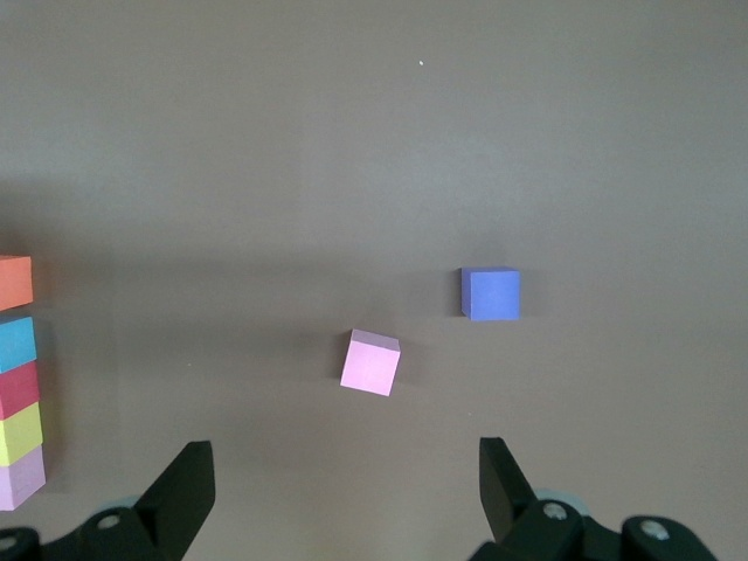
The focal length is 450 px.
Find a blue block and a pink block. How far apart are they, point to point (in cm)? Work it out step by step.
Blue block: at (489, 286), depth ≈ 54.4 cm
Pink block: at (372, 357), depth ≈ 56.1 cm
Difference in the image plane ≈ 16.5 cm
Depth difference = 56.1 − 54.4 = 1.7 cm
Straight-line distance = √(difference in the image plane² + depth difference²) = √(16.5² + 1.7²) = 16.6 cm
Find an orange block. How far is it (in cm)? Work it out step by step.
Location: (16, 292)
Opposite edges: (16, 256), (16, 306)
Span in pixels = 306 − 256 = 50 px
Real span ≈ 6.4 cm
Depth = focal length × real span / span in pixels = 450 × 6.4 / 50 = 57.6 cm
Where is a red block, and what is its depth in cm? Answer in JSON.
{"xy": [19, 382], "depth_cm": 58.2}
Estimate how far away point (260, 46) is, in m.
0.559
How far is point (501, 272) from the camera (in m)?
0.543
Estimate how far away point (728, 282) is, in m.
0.608
